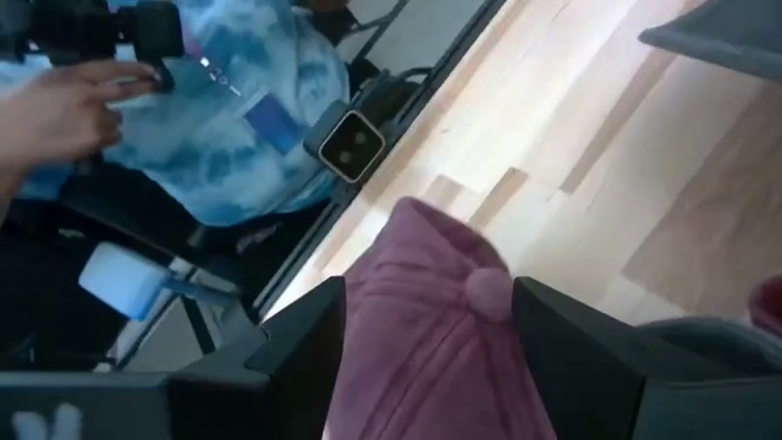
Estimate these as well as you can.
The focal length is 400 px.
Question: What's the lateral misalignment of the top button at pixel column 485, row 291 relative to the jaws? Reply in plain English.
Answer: The TCP must translate sideways to align with the top button at pixel column 485, row 291, by 0.015 meters right.

